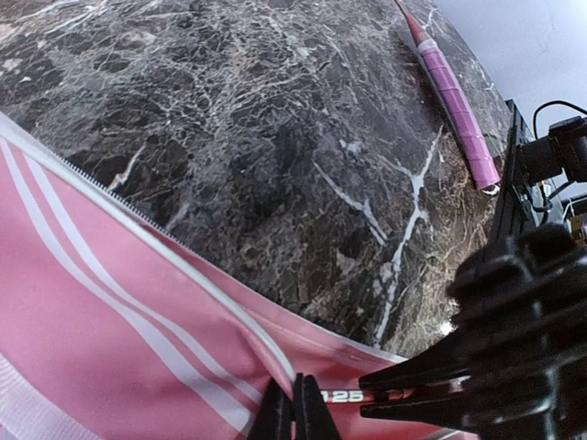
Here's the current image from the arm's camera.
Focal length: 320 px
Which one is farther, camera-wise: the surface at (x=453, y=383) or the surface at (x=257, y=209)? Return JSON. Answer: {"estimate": "surface at (x=257, y=209)"}
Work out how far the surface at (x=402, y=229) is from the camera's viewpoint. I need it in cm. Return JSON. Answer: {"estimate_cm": 21.0}
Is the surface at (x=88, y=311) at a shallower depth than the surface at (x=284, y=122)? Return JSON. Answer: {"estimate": true}
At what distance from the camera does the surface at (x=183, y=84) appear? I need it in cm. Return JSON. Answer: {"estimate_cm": 15.4}
